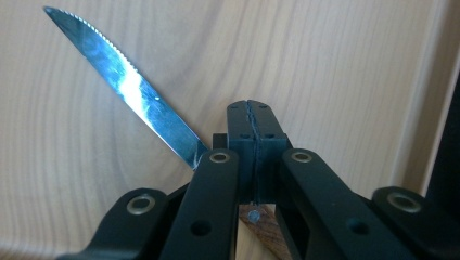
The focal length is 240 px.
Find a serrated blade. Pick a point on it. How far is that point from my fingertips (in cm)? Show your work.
Where the fingertips would meet: at (251, 143), depth ~ 11.2 cm
Serrated blade: at (105, 57), depth ~ 11.6 cm
Forward = object depth - fingertip depth = 11.6 - 11.2 = 0.4 cm
Right of the fingertips ~ -7.2 cm
Down from the fingertips ~ -4.2 cm
Total distance = sqrt(forward**2 + right**2 + down**2) = sqrt(0.4**2 + (-7.2)**2 + (-4.2)**2) = 8.3 cm
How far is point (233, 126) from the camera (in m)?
0.088
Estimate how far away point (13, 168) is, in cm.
11.9
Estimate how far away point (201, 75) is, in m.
0.120
